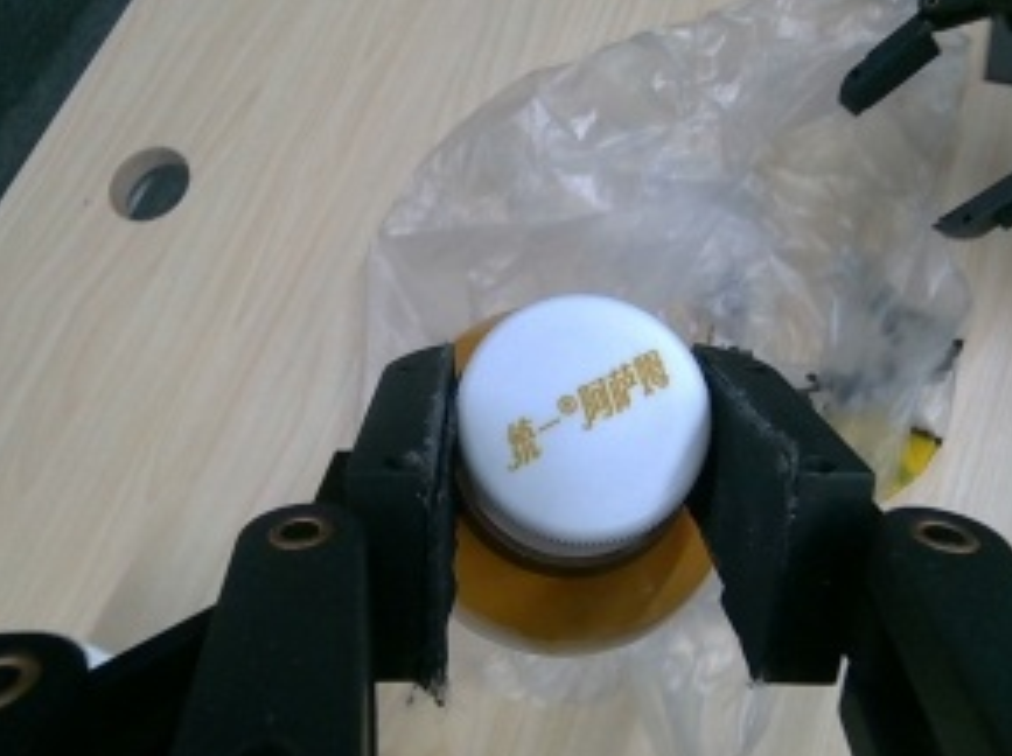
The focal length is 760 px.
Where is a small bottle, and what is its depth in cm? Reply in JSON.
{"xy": [583, 393], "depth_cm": 9.1}
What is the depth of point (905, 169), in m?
0.38
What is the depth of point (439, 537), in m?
0.08
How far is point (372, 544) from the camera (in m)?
0.07
